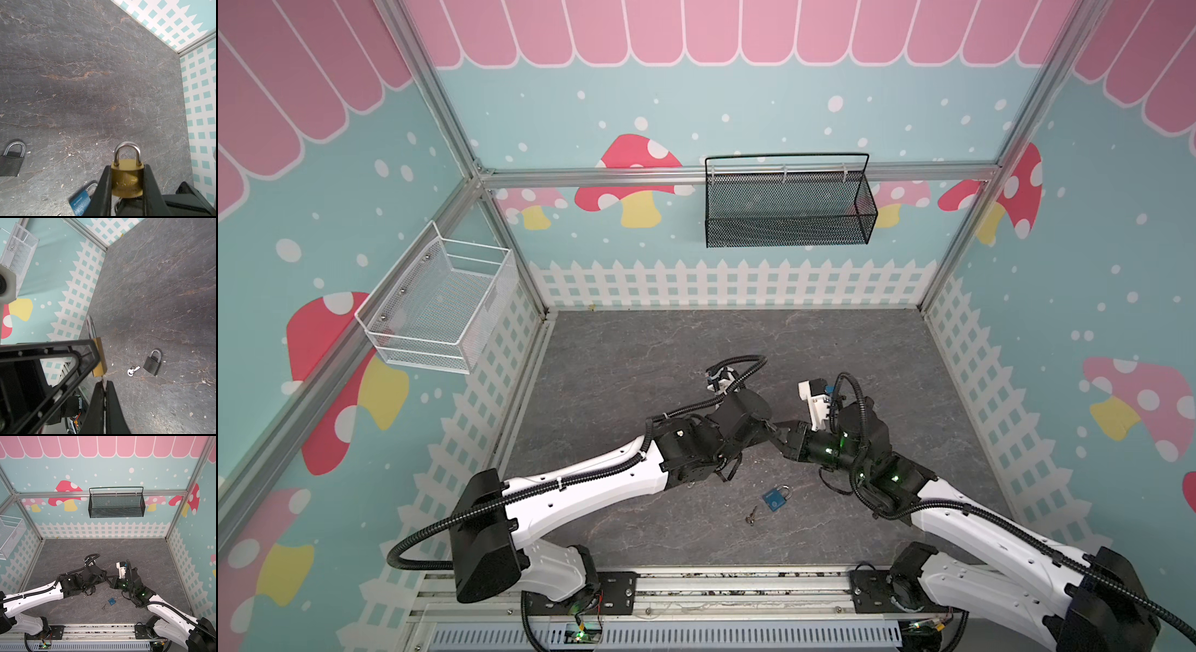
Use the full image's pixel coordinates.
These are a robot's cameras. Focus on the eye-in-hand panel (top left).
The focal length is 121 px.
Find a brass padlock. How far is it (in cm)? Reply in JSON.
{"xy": [127, 182], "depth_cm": 7.4}
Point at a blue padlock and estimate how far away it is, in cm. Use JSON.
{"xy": [81, 203], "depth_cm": 24.4}
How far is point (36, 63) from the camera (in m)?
0.258
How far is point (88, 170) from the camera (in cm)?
27.9
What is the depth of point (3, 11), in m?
0.242
